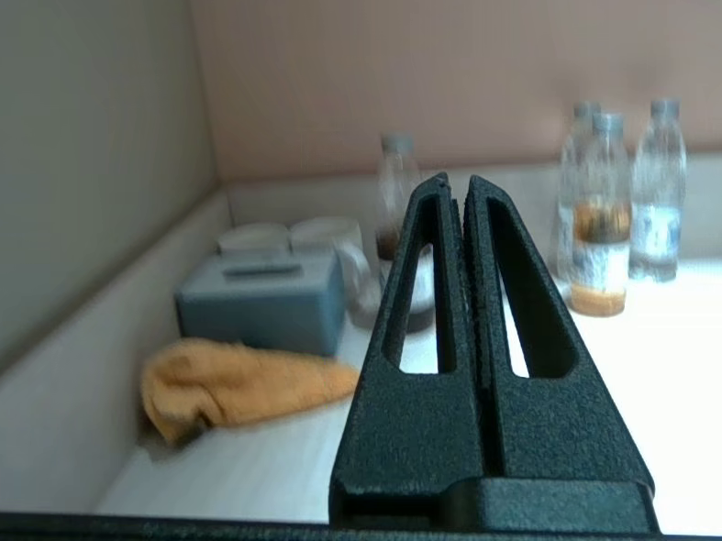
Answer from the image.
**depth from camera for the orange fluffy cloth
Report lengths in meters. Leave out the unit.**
0.545

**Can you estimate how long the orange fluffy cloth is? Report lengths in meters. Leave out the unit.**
0.163

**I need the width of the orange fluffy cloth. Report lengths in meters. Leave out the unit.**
0.073

